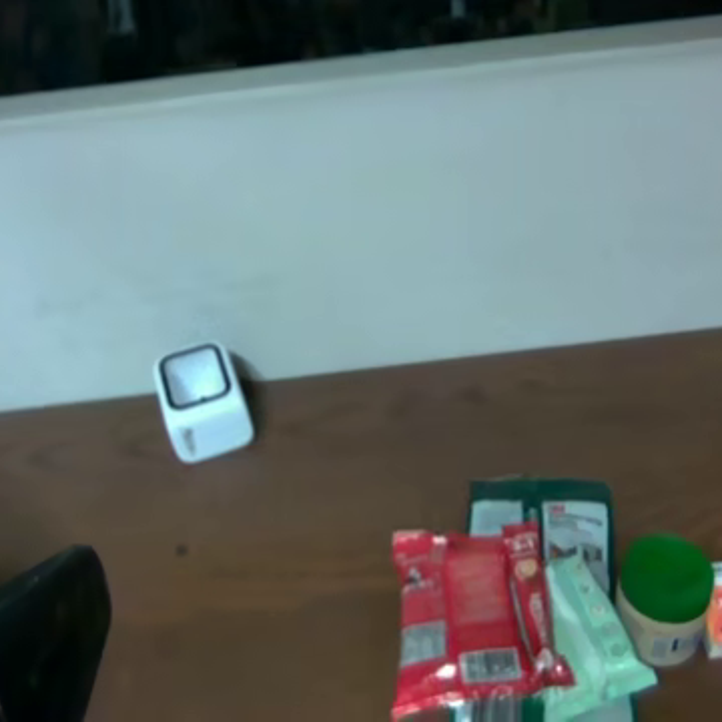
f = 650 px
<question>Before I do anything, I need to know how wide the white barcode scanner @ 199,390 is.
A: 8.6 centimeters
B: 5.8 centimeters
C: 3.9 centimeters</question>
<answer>A: 8.6 centimeters</answer>
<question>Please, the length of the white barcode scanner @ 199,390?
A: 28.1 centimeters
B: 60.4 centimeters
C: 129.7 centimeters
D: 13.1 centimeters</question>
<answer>D: 13.1 centimeters</answer>
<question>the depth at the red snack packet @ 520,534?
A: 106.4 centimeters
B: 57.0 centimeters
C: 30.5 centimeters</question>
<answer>B: 57.0 centimeters</answer>
